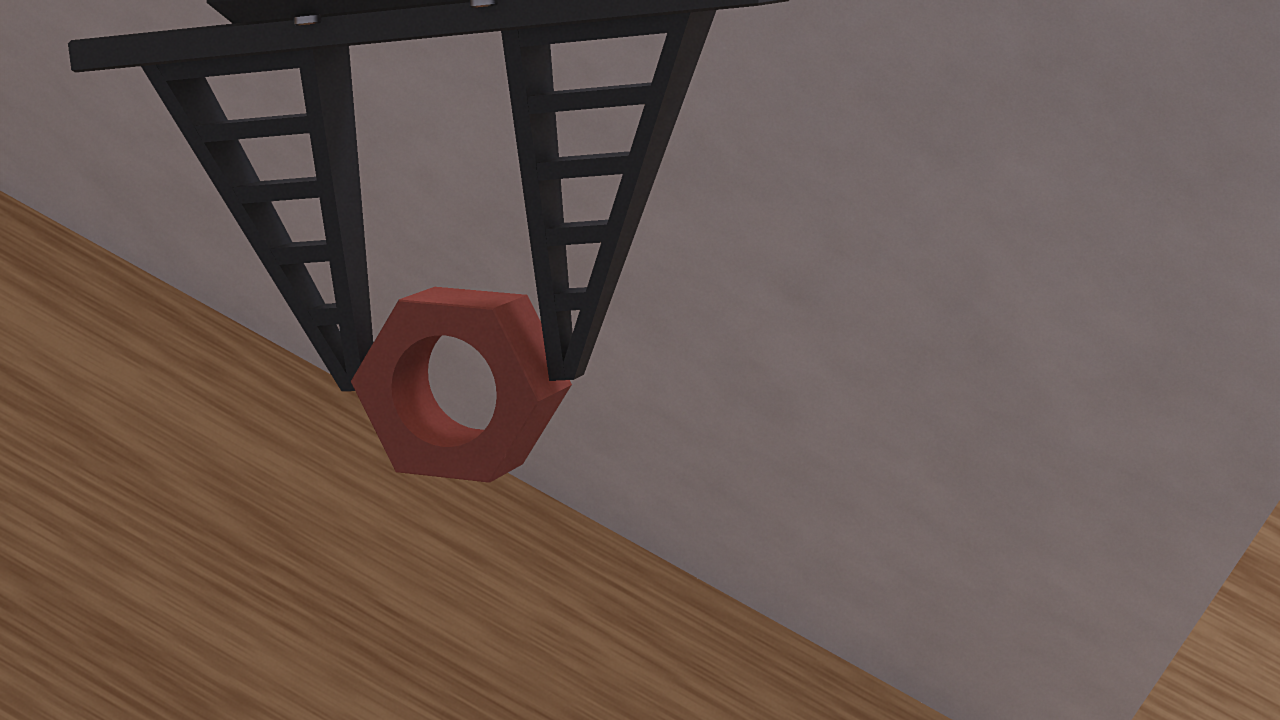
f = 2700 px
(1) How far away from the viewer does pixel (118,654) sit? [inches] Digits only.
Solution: 63.9
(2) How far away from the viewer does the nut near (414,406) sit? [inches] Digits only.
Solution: 19.7
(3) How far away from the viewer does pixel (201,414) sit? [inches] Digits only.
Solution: 66.5
